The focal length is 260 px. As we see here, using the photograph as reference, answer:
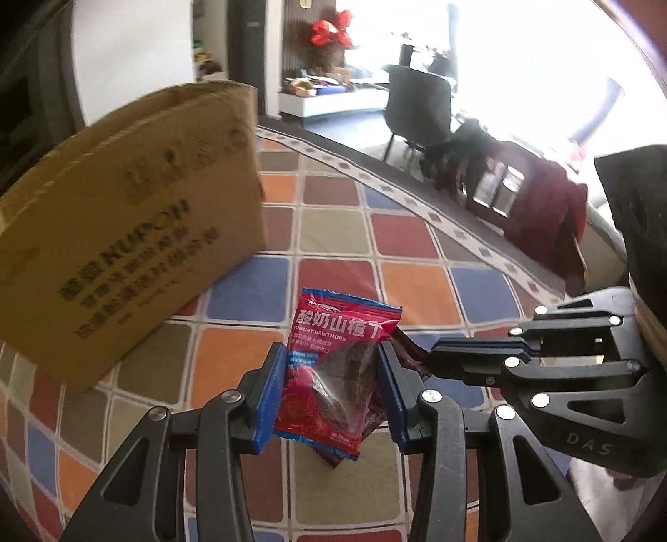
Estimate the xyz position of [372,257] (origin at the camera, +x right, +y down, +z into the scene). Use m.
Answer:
(0.041, -0.026, 0.246)

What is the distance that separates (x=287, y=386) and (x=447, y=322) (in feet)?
0.517

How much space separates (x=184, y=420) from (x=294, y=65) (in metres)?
2.785

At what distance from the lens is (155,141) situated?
9.6cm

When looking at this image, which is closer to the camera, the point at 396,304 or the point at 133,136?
the point at 133,136

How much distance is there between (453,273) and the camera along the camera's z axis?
24.3 cm

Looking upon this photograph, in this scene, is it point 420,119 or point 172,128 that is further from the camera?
point 420,119

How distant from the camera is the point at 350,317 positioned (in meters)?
0.128

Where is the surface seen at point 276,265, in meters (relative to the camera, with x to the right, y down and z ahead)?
(-0.049, -0.017, 0.231)

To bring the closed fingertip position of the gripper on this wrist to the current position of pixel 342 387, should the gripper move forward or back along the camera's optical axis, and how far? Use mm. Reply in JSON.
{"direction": "back", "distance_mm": 20}

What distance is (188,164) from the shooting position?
0.400 ft

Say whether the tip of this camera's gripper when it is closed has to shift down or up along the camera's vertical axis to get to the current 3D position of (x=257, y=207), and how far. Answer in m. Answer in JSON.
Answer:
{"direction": "up", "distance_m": 0.096}

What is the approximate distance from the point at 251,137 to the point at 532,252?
2.147 feet

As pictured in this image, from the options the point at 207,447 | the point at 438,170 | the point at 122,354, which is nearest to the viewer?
the point at 207,447

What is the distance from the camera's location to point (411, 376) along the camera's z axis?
3.75 inches

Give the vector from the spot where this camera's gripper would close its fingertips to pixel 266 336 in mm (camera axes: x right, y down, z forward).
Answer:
(-49, 6, 59)

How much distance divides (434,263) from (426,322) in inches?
2.83

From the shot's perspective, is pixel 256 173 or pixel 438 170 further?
pixel 438 170

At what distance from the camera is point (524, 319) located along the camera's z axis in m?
0.212

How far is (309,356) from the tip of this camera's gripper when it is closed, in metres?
0.014

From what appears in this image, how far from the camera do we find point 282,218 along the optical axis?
270mm

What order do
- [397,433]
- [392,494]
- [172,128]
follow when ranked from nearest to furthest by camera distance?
[397,433] < [172,128] < [392,494]

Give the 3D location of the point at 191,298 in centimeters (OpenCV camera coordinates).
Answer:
(-11.7, 1.3, 19.4)

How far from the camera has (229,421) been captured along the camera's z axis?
6.7 cm

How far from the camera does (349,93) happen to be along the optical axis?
2070 millimetres

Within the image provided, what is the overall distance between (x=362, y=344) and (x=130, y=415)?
18.7 centimetres

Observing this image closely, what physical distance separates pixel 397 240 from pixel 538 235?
1.561 feet
